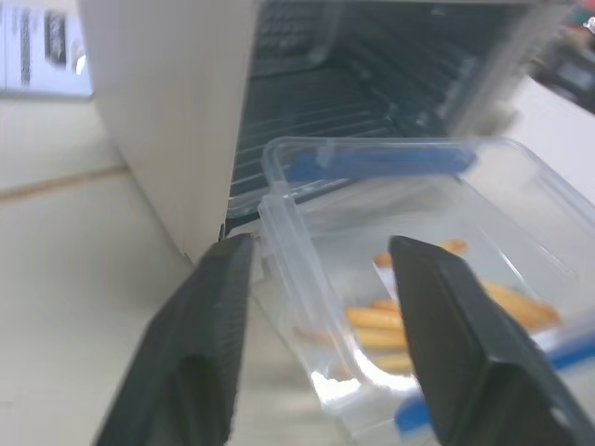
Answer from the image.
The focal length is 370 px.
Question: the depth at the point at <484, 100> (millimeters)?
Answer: Around 277 millimeters.

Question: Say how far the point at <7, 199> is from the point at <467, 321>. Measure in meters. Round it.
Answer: Around 0.29 meters.

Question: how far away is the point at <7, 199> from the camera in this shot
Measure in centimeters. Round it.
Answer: Around 24 centimeters.

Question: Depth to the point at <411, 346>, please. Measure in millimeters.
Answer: Around 81 millimeters.

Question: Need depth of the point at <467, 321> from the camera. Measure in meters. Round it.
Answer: Around 0.06 meters.

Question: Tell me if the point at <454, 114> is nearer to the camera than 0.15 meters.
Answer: No.

